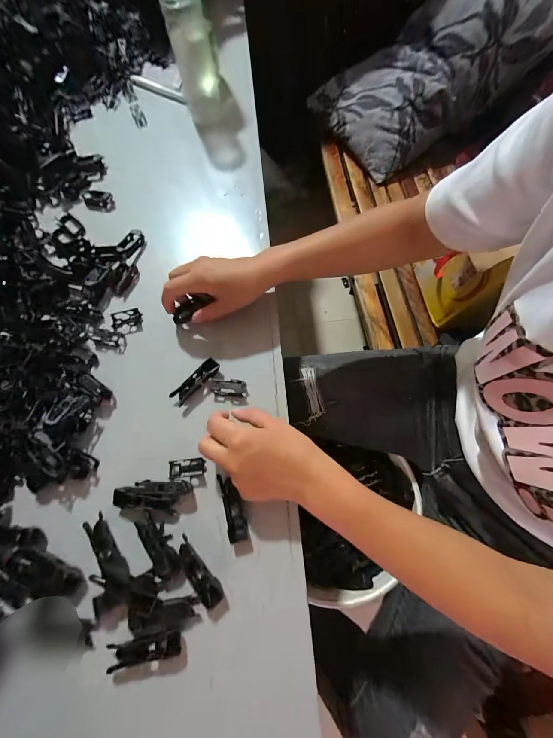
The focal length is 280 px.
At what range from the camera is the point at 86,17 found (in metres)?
0.556

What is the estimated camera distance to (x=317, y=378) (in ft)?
1.481

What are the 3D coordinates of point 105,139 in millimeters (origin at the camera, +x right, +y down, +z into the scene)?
(-304, -408, 499)

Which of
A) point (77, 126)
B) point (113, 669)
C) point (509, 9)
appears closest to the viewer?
point (113, 669)

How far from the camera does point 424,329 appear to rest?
0.630 metres

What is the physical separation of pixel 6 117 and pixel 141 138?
0.207m

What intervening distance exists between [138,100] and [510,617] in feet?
2.939

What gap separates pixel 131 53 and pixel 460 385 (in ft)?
2.968

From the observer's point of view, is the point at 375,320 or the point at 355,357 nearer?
the point at 355,357

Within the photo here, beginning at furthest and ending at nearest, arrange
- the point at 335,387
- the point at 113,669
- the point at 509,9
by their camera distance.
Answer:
the point at 509,9
the point at 335,387
the point at 113,669

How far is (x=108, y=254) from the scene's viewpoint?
1.322 feet

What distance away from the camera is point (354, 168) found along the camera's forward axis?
0.804 metres

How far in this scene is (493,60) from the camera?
65.6 cm

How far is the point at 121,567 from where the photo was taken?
0.897ft

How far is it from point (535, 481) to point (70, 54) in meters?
0.982

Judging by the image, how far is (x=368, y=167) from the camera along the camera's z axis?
2.487ft

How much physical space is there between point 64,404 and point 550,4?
1.177 metres

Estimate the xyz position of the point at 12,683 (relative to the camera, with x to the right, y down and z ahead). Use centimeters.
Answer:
(-22.8, 27.2, 24.2)

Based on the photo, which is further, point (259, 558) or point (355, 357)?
point (355, 357)

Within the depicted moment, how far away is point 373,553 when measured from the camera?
24.5 centimetres

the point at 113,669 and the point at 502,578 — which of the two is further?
the point at 113,669

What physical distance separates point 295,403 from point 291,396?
0.013 metres

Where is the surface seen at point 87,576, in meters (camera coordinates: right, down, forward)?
(-0.179, 0.196, 0.264)
